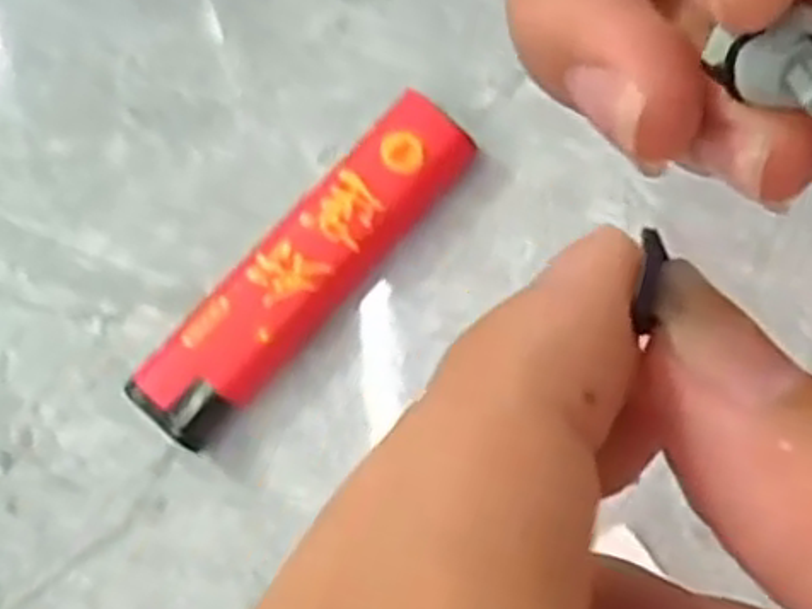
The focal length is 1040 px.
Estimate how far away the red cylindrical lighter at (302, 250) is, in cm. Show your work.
Opposite edges: (454, 120), (156, 425)
Actual size ≈ 8.1 cm
Size in pixels = √((454 − 156)² + (425 − 120)²) = 426 px
Distance from the camera = focal length × actual size / size in pixels = 1040 × 8.1 / 426 = 19.8 cm
